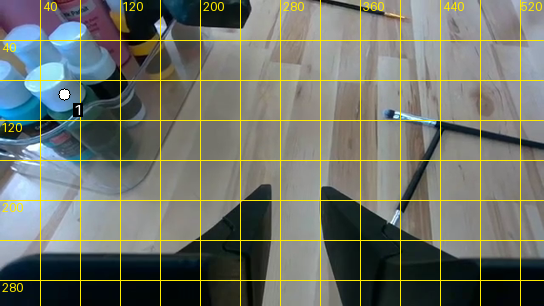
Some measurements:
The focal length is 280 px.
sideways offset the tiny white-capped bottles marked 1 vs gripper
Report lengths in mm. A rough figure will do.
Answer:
153 mm left
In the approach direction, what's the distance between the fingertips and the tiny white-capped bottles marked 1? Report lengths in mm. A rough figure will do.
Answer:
90 mm
